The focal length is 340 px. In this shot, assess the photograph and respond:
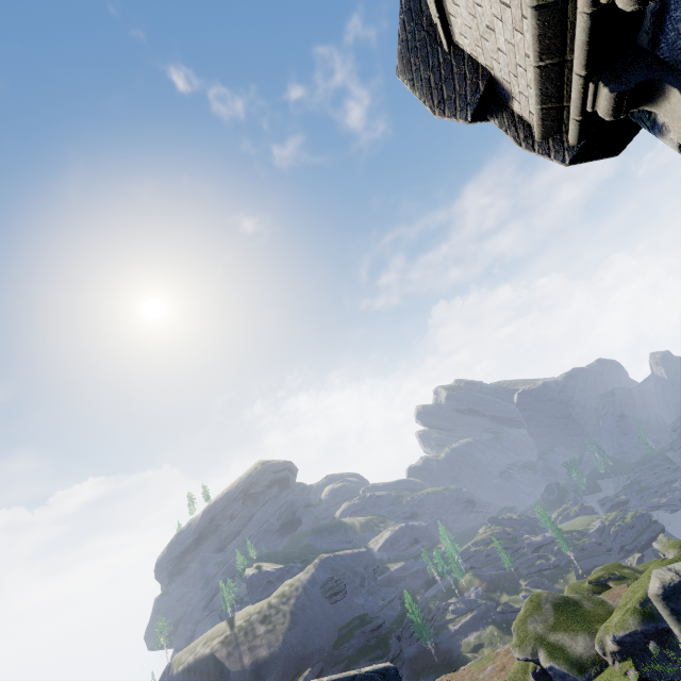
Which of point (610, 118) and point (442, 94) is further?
point (442, 94)

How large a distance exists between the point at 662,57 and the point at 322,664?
108299 mm

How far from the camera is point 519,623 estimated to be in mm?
31219

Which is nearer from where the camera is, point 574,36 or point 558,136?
point 574,36

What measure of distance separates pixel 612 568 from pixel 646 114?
6665cm

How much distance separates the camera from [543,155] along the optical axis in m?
3.91

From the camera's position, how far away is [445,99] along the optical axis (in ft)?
15.0

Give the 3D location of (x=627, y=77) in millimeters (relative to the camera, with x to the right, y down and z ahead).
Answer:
(2265, -2080, 2689)

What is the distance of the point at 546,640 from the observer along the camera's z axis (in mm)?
28891

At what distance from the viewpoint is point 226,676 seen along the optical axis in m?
77.9

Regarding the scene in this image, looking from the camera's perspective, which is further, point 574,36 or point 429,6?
point 429,6

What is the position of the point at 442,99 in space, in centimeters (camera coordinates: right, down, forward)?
(138, -327, 462)

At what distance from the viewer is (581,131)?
11.0 feet

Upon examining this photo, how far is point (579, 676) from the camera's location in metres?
25.9

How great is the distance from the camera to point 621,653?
82.2ft

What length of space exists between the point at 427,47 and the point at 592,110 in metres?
2.66

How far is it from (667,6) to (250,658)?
11116cm

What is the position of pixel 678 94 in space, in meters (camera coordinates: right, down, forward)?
(2.50, -1.82, 2.52)

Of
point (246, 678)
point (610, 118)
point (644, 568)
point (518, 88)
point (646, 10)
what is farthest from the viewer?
point (246, 678)

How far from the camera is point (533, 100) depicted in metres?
3.39

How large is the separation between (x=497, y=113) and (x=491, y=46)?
0.83m

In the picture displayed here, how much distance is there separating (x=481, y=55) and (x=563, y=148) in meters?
1.41

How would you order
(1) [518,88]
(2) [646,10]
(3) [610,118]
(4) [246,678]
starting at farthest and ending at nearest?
(4) [246,678], (1) [518,88], (3) [610,118], (2) [646,10]
